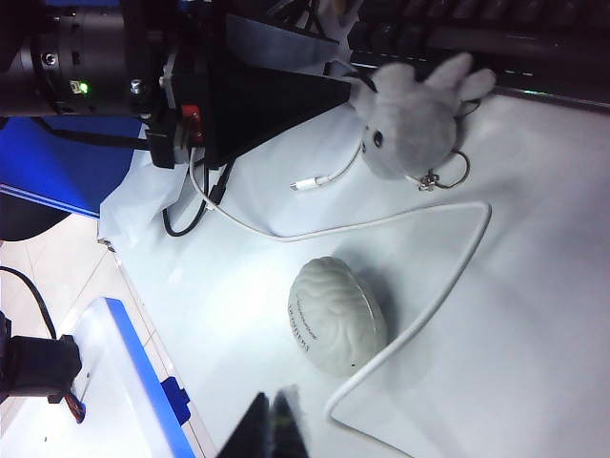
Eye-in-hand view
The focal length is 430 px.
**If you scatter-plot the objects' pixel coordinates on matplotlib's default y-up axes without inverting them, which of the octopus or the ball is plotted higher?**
the ball

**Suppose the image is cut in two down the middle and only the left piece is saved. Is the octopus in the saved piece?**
no

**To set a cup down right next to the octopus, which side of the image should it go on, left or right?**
right

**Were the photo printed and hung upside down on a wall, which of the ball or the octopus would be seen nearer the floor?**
the octopus

